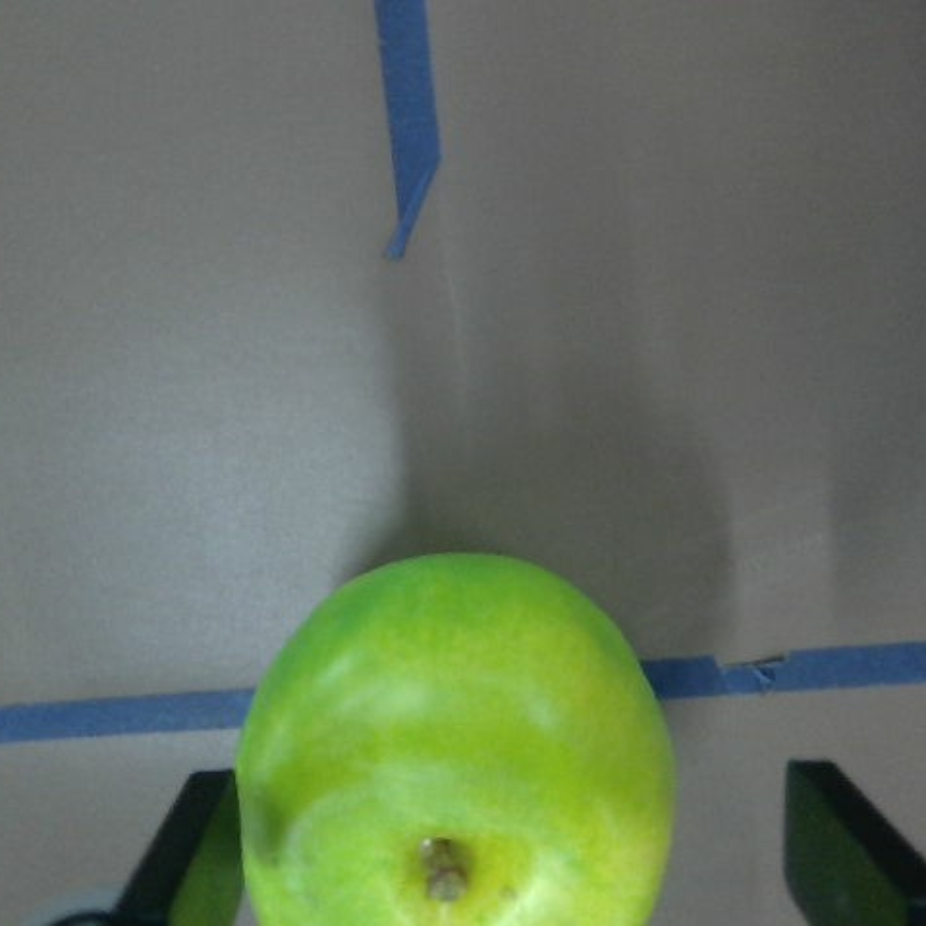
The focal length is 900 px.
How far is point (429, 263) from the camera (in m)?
0.19
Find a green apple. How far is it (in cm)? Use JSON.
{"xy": [456, 747], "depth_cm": 14.0}
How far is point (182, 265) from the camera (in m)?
0.19
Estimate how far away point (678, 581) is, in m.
0.20
